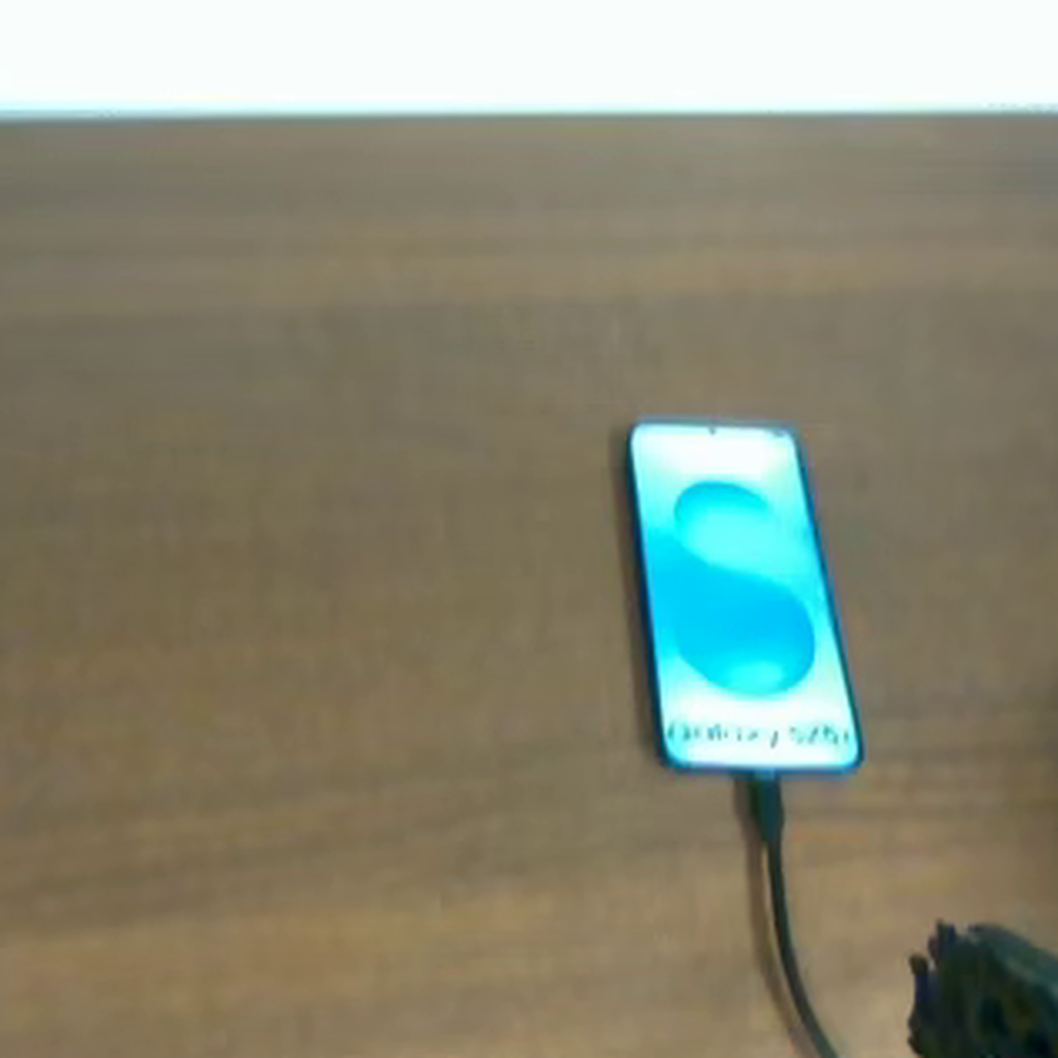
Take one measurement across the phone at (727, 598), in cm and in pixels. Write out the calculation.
True span ≈ 7.7 cm
Edge pixels: (645, 611), (830, 584)
Span in the image = √((830 − 645)² + (611 − 584)²) = 187 px
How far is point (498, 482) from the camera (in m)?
0.460
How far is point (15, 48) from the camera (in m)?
0.539
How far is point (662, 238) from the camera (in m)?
0.551
